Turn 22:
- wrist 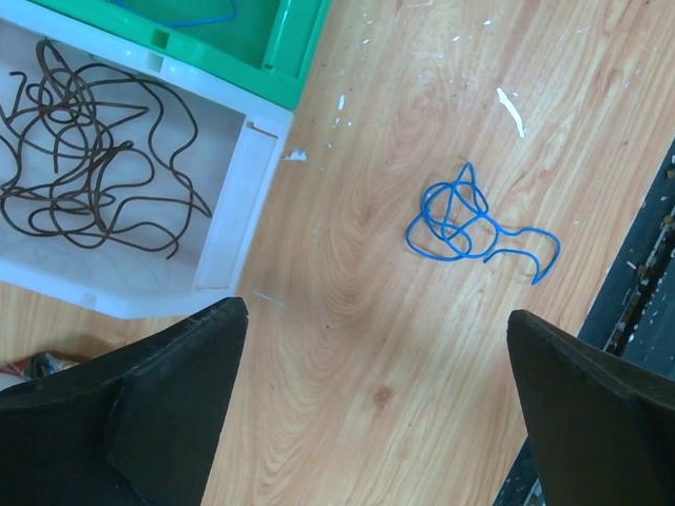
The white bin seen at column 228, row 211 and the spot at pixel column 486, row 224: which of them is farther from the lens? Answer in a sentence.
Of the white bin seen at column 228, row 211 and the spot at pixel column 486, row 224, the camera is farther from the spot at pixel column 486, row 224.
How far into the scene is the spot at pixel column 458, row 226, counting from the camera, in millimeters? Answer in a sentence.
Relative to the camera, the spot at pixel column 458, row 226 sits at a depth of 294 millimetres.
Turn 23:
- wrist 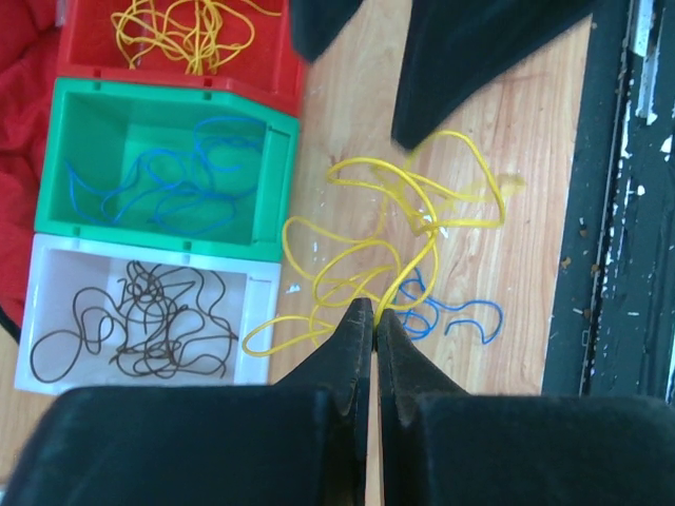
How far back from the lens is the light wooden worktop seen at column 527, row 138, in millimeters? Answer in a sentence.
The distance between the lens and the light wooden worktop seen at column 527, row 138 is 381 millimetres.
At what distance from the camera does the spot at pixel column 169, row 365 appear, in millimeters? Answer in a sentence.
By my estimate, the spot at pixel column 169, row 365 is 408 millimetres from the camera.
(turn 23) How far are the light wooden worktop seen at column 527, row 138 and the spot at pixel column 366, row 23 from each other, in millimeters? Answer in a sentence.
Taking depth into account, the light wooden worktop seen at column 527, row 138 and the spot at pixel column 366, row 23 are 177 millimetres apart.
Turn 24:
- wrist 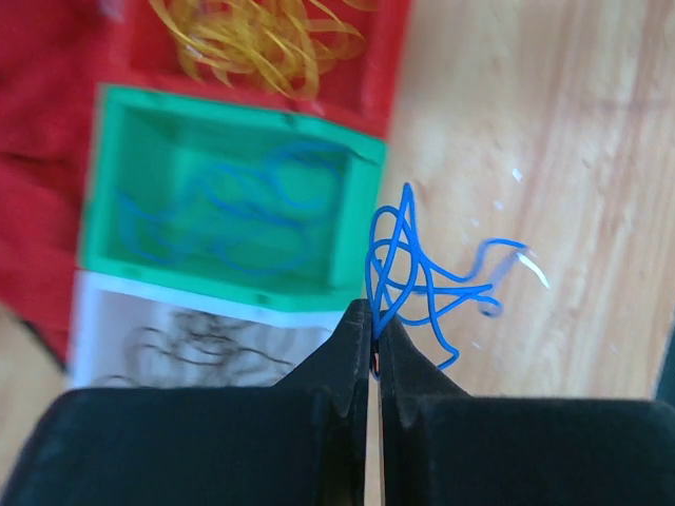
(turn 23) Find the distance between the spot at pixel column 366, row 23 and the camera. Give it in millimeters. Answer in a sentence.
Seen from the camera, the spot at pixel column 366, row 23 lies at a depth of 408 millimetres.
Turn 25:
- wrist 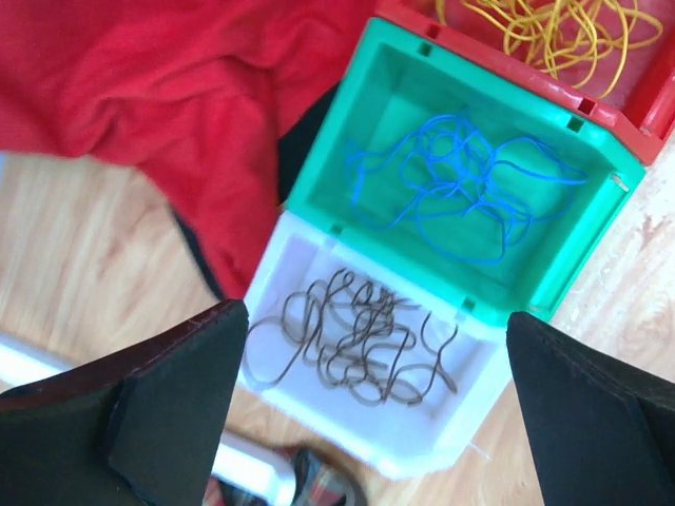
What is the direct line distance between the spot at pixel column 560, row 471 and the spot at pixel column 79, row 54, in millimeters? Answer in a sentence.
In the real scene, the spot at pixel column 560, row 471 and the spot at pixel column 79, row 54 are separated by 363 millimetres, point to point.
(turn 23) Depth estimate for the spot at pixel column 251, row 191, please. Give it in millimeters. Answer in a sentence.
The image puts the spot at pixel column 251, row 191 at a depth of 419 millimetres.
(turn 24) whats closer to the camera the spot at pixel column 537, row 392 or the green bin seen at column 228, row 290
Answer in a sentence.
In the comparison between the spot at pixel column 537, row 392 and the green bin seen at column 228, row 290, the closer to the camera is the green bin seen at column 228, row 290.
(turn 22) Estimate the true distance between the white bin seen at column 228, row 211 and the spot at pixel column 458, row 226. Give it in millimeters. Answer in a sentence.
Taking depth into account, the white bin seen at column 228, row 211 and the spot at pixel column 458, row 226 are 144 millimetres apart.
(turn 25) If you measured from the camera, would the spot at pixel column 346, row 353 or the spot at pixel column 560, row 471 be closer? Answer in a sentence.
Between the spot at pixel column 346, row 353 and the spot at pixel column 560, row 471, the lens is nearest to the spot at pixel column 560, row 471.
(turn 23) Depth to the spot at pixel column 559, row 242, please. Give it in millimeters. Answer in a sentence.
The estimated depth of the spot at pixel column 559, row 242 from the camera is 374 millimetres.
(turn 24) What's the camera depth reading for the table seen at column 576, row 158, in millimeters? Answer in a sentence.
The range from the camera to the table seen at column 576, row 158 is 324 millimetres.
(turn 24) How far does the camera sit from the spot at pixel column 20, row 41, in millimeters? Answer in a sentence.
The spot at pixel column 20, row 41 lies at roughly 325 millimetres from the camera.
